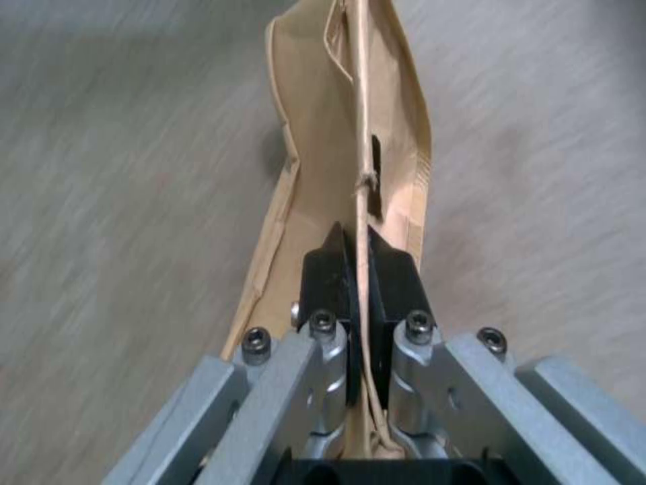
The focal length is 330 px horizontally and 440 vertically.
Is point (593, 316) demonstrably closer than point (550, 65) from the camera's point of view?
Yes

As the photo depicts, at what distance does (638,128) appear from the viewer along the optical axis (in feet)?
0.776

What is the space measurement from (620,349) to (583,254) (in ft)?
0.139

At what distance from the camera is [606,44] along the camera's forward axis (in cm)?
27.4

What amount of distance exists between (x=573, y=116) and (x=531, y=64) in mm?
45

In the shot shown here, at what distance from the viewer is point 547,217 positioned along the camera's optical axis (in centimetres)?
20.0

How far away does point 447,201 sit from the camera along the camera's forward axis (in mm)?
209

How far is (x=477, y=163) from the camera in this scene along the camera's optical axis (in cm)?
21.1

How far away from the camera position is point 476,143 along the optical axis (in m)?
0.217

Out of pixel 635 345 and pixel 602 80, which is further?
pixel 602 80

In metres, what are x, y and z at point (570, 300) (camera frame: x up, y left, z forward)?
(-0.024, -0.139, 0.180)

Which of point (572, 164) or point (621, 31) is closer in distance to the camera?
point (572, 164)

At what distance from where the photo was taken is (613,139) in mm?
230

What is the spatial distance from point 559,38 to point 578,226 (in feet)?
0.488

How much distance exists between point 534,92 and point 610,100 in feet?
0.204

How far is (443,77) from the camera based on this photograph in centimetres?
23.9

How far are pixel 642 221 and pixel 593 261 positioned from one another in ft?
0.156

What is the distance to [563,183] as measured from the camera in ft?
0.689

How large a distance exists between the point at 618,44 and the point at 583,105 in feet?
0.275

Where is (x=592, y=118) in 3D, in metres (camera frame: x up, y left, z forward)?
(0.068, -0.198, 0.236)

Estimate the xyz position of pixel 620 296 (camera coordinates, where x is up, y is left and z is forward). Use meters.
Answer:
(-0.023, -0.169, 0.182)
